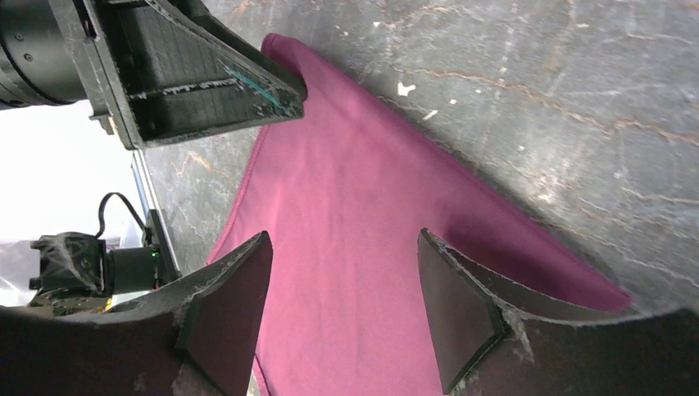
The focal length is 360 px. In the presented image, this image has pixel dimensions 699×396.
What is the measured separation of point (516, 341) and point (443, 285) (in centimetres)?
4.6

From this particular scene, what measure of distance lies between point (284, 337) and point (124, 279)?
12.60 inches

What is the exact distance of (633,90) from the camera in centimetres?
11.2

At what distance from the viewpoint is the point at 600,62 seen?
0.119 m

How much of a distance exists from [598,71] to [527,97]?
0.023 meters

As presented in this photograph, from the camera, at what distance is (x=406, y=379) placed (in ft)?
0.583

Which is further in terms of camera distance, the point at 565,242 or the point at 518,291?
the point at 565,242

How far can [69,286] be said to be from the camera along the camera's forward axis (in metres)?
0.415

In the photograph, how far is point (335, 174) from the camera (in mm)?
223

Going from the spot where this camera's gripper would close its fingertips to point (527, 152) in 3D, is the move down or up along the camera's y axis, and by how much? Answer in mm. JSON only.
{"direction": "up", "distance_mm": 35}

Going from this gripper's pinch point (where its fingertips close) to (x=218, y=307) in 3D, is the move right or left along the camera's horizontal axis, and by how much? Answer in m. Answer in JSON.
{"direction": "left", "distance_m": 0.030}

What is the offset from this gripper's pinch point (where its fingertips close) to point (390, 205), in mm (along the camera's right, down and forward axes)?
(24, -13, 39)

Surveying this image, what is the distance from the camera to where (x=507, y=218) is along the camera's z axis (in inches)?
5.53

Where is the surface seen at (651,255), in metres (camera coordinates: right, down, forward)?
(0.093, 0.017, 0.108)

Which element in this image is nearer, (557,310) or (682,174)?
(557,310)

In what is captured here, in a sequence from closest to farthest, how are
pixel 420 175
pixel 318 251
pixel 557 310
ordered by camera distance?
pixel 557 310, pixel 420 175, pixel 318 251

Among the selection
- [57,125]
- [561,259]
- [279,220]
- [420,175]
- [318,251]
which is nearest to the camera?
[561,259]

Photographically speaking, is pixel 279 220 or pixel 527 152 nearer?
pixel 527 152

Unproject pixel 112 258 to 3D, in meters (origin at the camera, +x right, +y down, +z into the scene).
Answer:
(-0.314, 0.079, 0.472)

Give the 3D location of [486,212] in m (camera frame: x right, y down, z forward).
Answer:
(0.058, 0.005, 0.147)

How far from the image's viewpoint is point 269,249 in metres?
0.141

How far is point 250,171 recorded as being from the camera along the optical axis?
0.310 metres

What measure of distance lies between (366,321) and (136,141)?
0.149 metres

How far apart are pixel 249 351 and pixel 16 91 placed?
0.184 m

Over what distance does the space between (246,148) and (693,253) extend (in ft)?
0.983

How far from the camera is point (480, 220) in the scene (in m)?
0.150

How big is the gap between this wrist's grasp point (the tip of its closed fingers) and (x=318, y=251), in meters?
0.091
